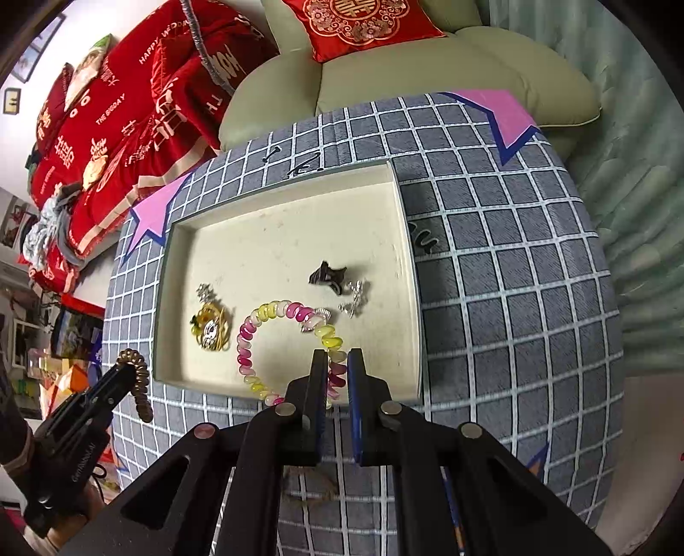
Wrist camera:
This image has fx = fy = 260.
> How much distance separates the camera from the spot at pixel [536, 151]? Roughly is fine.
21 cm
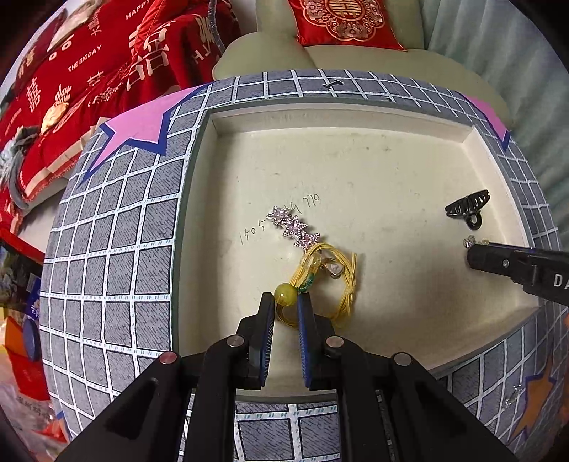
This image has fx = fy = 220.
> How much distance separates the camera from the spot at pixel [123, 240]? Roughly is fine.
16 cm
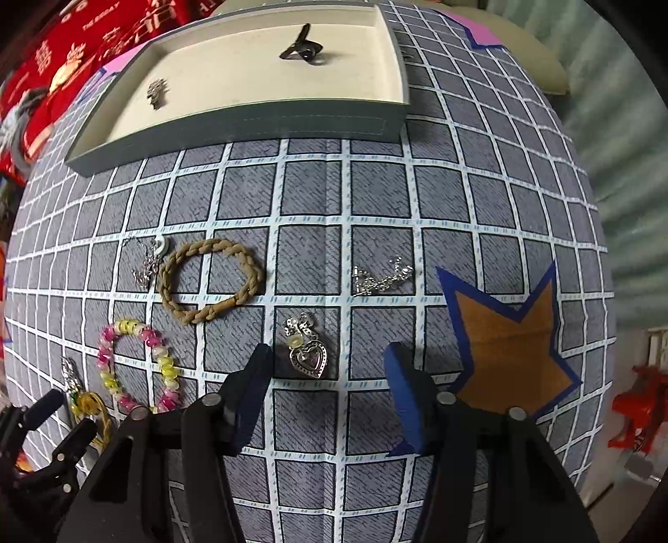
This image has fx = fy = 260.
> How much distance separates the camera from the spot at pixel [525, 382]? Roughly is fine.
12 cm
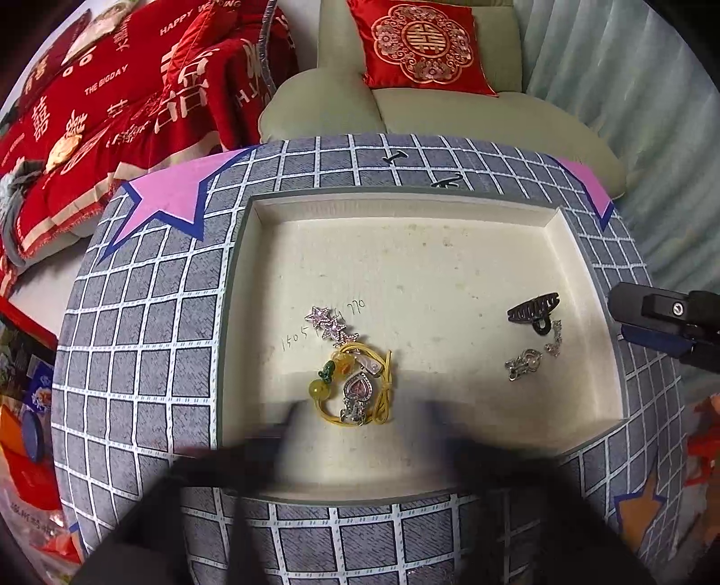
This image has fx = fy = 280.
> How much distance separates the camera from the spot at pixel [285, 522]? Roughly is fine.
13 cm
